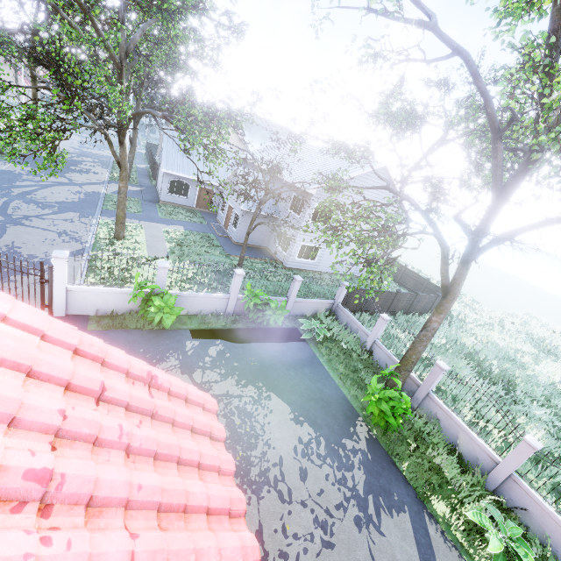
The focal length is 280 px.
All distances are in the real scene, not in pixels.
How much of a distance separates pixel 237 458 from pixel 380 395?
4.97 meters

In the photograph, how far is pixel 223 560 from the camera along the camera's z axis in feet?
10.1

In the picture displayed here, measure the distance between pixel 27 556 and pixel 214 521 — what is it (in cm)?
214

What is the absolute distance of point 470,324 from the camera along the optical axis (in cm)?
2184

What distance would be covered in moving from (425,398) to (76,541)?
12.7 metres

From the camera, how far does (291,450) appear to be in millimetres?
8664

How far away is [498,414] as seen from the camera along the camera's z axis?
12914 millimetres

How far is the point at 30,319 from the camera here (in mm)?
3143

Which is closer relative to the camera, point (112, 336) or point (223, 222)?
point (112, 336)

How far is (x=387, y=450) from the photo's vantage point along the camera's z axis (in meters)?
9.80

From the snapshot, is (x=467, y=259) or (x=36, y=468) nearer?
(x=36, y=468)

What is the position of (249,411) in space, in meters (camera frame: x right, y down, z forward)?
(-1.05, 4.41, 9.45)

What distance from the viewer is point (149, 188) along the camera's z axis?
29609mm

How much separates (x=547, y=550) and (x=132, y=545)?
11675mm

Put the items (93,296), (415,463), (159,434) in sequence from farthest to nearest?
(93,296) > (415,463) > (159,434)

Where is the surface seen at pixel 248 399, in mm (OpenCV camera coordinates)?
(-1127, 4185, 9883)

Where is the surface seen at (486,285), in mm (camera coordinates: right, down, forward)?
(33278, 777, 45219)

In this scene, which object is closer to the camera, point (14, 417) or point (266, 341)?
point (14, 417)

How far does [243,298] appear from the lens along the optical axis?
13773 mm

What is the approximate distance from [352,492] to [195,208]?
26.4m

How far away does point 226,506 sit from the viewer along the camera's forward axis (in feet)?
12.0

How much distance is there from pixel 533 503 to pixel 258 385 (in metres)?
9.32

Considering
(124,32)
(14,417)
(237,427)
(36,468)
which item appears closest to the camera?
(36,468)
